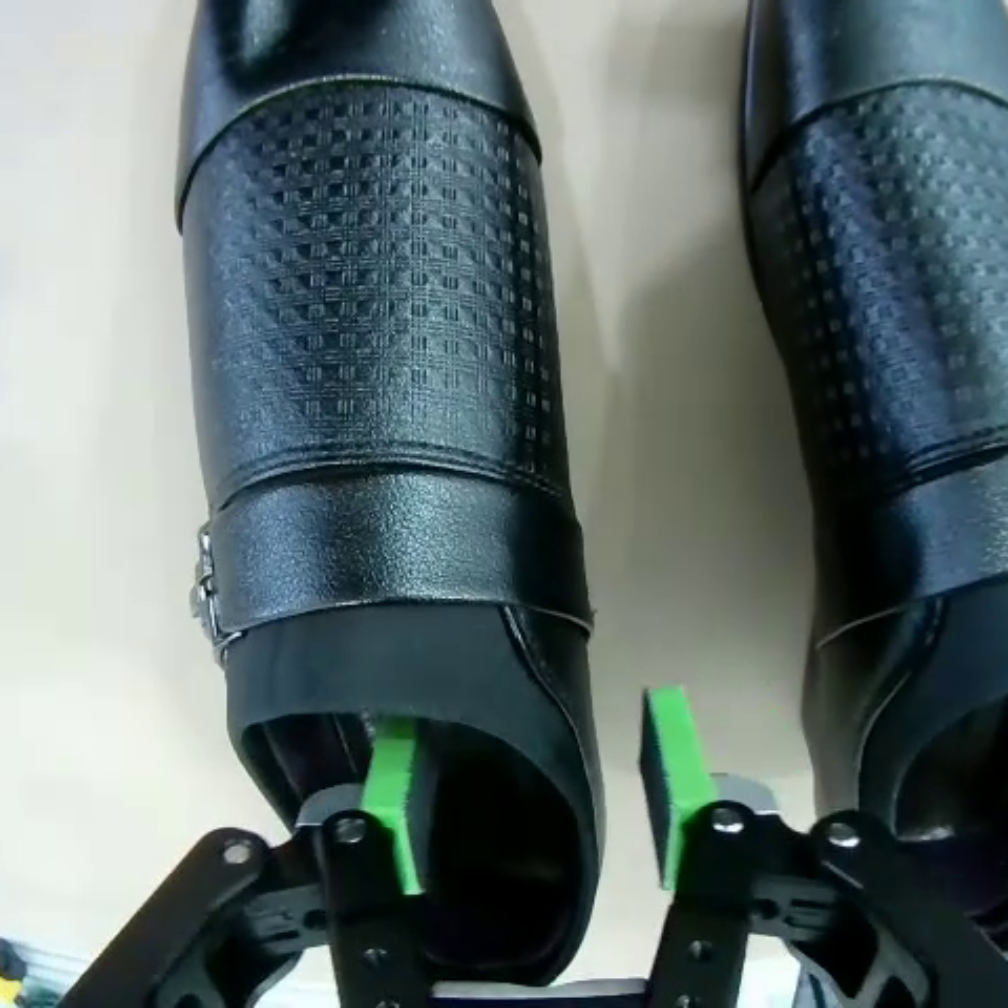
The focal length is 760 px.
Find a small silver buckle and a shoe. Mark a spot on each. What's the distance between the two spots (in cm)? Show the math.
Small silver buckle: pixel (202, 593), depth ≈ 13.6 cm
Shoe: pixel (393, 540), depth ≈ 12.1 cm
Difference across the image ≈ 4.2 cm
Depth difference = 13.6 - 12.1 = 1.5 cm
Distance = √(difference across the image² + depth difference²) = √(4.2² + 1.5²) = 4.5 cm
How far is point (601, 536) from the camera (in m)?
0.213
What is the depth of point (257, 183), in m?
0.131
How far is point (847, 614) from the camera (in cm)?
14.5
